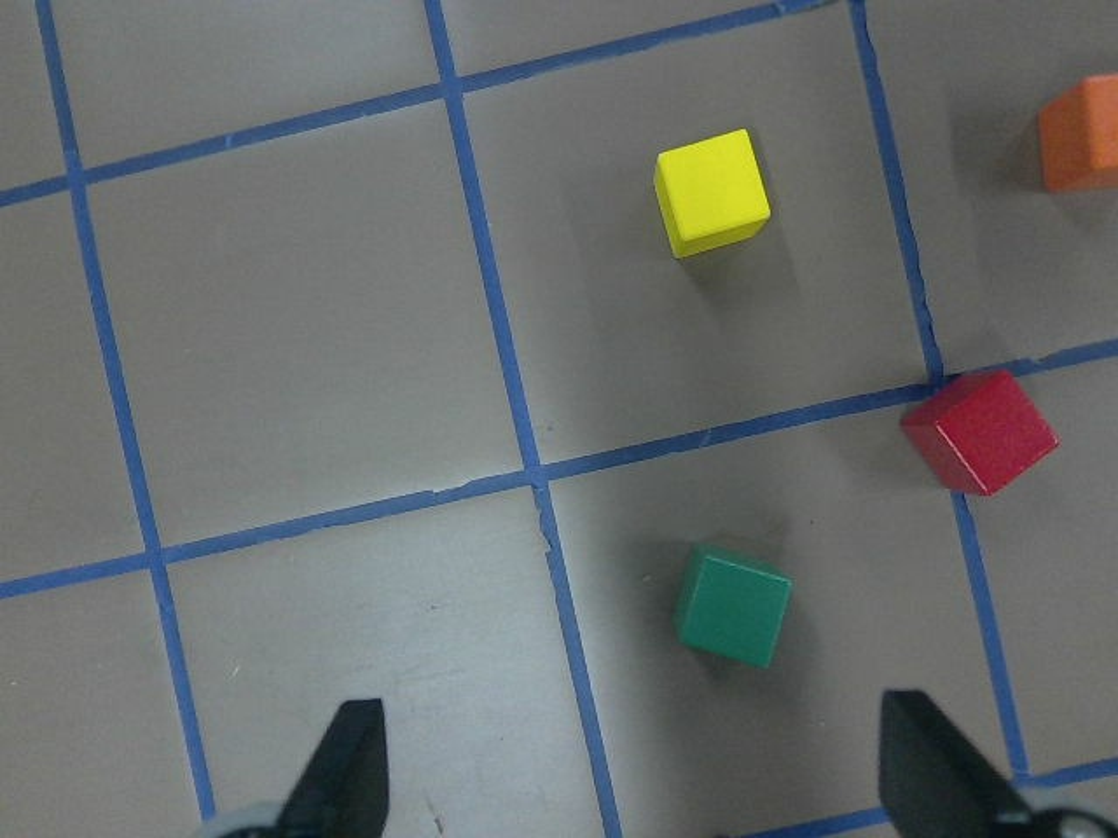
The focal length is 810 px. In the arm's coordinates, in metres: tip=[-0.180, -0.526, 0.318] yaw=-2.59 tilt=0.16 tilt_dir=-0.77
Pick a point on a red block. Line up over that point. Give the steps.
Red block: at (980, 432)
Spot straight below the gripper: (612, 543)
Error right in the picture ≈ 0.193 m
Error up in the picture ≈ 0.061 m
Picture right, in the arm's axes = (cos(yaw), sin(yaw)) = (cos(-2.59), sin(-2.59)) = (-0.852, -0.524)
Picture up, in the arm's axes = (-sin(yaw), cos(yaw)) = (0.524, -0.852)
Move = error right × picture right + error up × picture up = 0.193 × (-0.852, -0.524) + 0.061 × (0.524, -0.852) = (-0.132, -0.153) m
Goal = tip + move = (-0.180, -0.526) + (-0.132, -0.153) = (-0.312, -0.679) m
Distance to move = √((-0.132)² + (-0.153)²) = 0.202 m
Lined up before moving (within 0.02 m)? 0.202 ≥ 0.02, so no
